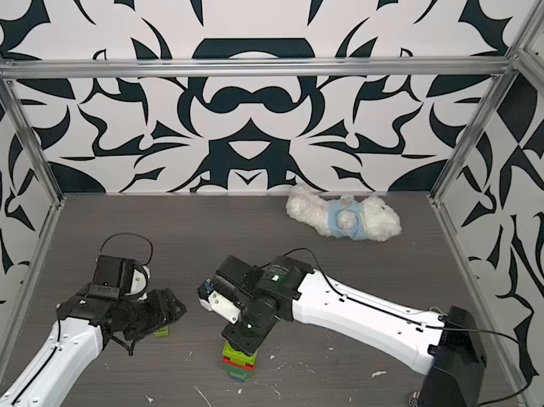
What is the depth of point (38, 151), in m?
1.120
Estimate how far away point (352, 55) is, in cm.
94.2
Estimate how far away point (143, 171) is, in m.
1.200
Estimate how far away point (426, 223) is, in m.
1.211
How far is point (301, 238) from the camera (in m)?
1.122
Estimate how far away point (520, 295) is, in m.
0.941
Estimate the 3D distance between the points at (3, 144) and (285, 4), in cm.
76.1
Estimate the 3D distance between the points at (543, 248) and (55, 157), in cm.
123.5
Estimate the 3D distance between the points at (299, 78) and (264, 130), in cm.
17.0
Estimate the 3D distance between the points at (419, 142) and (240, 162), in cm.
50.7
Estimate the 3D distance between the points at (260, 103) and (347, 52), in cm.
23.6
